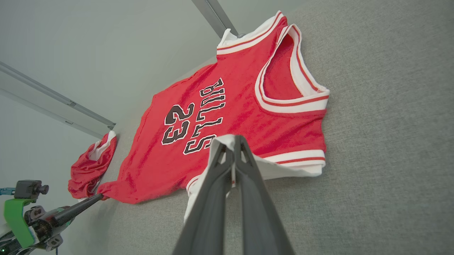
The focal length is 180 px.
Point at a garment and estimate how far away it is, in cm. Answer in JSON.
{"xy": [89, 168], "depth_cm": 45.7}
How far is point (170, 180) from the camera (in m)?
0.271
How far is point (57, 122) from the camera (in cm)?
92.1
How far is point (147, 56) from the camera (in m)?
0.746
